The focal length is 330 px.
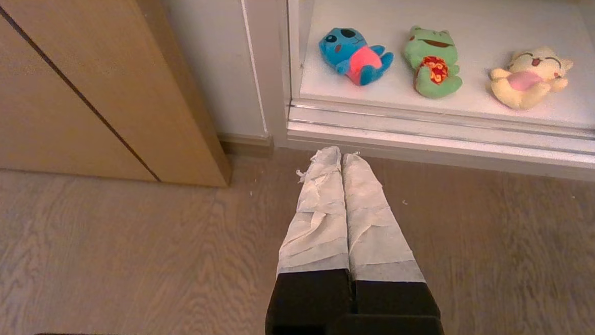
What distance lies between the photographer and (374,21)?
0.943m

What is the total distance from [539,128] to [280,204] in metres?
0.663

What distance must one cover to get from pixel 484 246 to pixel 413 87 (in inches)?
16.33

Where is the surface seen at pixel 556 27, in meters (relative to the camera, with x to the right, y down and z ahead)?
(0.757, -0.409, 0.946)

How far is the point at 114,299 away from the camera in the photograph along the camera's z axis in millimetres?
694

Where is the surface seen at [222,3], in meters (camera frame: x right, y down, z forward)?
(-0.105, -0.231, 0.471)

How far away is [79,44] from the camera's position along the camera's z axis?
39.6cm

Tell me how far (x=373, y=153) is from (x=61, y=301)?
765mm

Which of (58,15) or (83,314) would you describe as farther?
(83,314)

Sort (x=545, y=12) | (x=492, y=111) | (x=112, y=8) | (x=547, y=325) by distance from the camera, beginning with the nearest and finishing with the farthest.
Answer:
1. (x=112, y=8)
2. (x=547, y=325)
3. (x=492, y=111)
4. (x=545, y=12)

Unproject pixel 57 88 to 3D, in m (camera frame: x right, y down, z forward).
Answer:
(-0.341, -0.112, 0.478)

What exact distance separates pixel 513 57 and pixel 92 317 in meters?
1.170

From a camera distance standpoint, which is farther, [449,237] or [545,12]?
[545,12]

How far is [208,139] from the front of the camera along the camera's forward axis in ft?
1.964

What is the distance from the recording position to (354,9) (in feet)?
3.174

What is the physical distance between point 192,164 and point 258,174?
0.188 m

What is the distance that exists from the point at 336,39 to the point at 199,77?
14.21 inches

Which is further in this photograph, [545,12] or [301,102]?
[545,12]

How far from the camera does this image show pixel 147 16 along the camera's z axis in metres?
0.360

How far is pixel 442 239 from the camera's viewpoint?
0.746 meters

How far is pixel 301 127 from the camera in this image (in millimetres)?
803

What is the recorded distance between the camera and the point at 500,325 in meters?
0.664

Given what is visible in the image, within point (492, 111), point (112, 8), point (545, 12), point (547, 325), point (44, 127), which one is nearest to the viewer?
point (112, 8)
